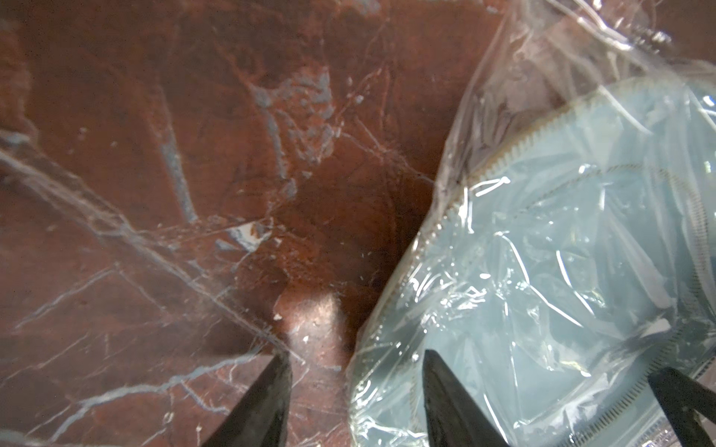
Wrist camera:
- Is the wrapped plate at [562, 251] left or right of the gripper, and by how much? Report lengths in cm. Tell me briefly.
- Best guess: 8.8 cm to the right.
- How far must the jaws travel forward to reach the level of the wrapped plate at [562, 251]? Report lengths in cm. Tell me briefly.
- 2.8 cm.
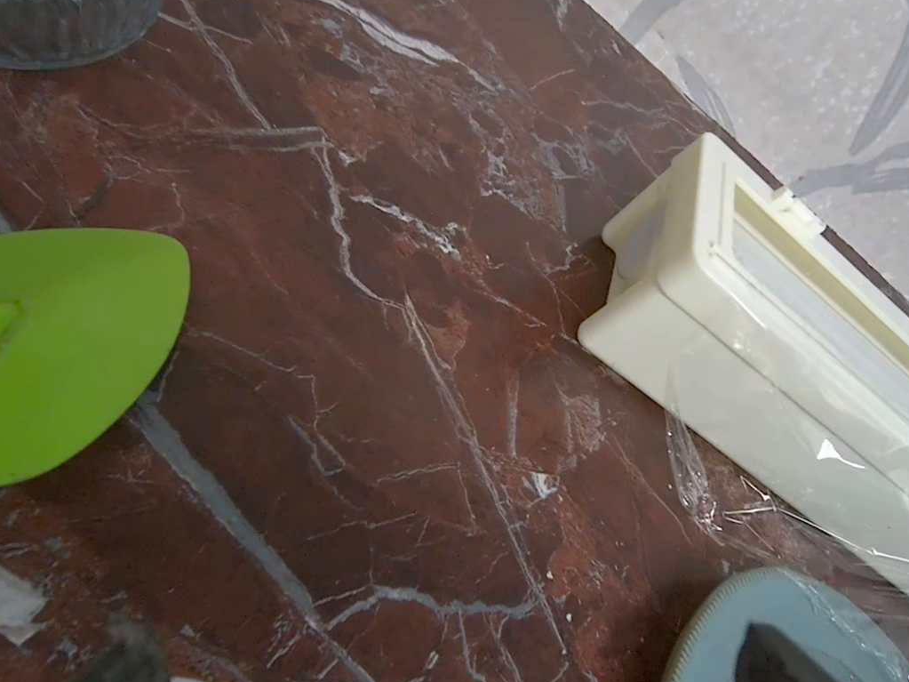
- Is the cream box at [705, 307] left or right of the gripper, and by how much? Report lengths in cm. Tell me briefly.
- Best guess: 10.5 cm to the right.
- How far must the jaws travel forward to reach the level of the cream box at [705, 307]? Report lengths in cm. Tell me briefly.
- 15.8 cm.
